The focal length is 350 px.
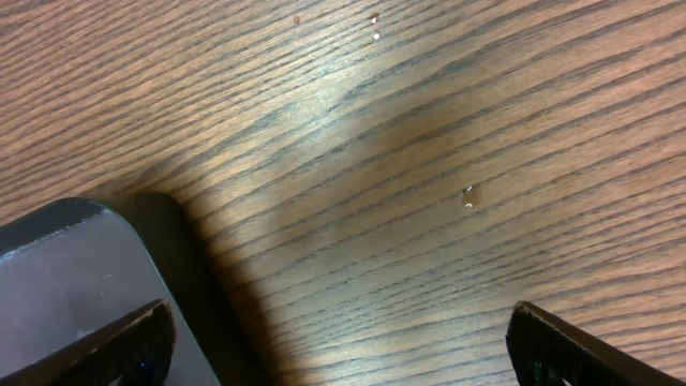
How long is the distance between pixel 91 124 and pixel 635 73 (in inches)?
9.42

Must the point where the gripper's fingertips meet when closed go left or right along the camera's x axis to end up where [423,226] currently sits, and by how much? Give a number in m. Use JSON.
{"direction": "right", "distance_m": 0.039}

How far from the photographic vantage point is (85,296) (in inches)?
7.23

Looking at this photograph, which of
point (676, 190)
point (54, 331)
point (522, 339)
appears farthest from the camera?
point (54, 331)

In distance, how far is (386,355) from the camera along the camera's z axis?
0.179 metres

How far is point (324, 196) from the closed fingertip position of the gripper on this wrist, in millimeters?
75

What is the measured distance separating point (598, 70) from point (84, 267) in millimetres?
257

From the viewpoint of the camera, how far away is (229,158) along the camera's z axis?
0.162 meters

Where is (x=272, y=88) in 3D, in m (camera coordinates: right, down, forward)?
(-0.030, -0.045, 0.153)

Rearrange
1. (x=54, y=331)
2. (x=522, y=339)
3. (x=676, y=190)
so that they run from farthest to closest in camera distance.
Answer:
(x=54, y=331), (x=676, y=190), (x=522, y=339)

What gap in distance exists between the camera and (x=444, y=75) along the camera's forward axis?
145mm

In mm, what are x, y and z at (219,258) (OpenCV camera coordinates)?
(-61, 34, 175)

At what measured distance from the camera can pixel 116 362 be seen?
72mm

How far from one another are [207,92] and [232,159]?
0.031 metres

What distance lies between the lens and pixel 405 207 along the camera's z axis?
0.525 ft

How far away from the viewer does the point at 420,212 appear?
0.160 m

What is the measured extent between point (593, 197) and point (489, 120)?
0.058 m

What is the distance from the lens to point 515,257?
16.1cm

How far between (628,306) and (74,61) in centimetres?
28.1

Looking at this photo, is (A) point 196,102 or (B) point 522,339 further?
(A) point 196,102

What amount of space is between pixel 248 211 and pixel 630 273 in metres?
0.180

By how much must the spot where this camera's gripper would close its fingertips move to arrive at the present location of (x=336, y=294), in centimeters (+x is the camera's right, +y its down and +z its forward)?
(-0.2, 1.6, 7.9)

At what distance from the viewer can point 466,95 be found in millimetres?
146

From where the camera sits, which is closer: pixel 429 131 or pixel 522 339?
pixel 522 339

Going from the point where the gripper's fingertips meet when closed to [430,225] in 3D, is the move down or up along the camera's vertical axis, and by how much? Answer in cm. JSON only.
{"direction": "up", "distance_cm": 1.9}

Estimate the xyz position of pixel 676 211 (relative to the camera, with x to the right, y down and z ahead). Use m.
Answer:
(0.146, 0.009, 0.149)
